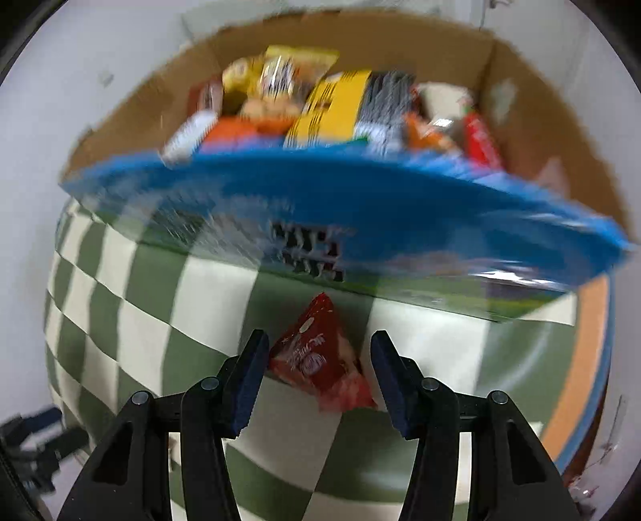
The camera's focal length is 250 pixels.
(1) How far away does pixel 244,372 sit from the point where this was shot?
Solution: approximately 8.2 centimeters
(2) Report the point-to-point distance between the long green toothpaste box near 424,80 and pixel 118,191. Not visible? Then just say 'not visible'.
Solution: not visible
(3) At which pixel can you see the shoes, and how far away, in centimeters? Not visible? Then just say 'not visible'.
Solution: not visible
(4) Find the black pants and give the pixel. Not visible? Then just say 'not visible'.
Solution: not visible
(5) Locate the cardboard box with one point. Not visible? Then just say 'not visible'.
Solution: 360,209
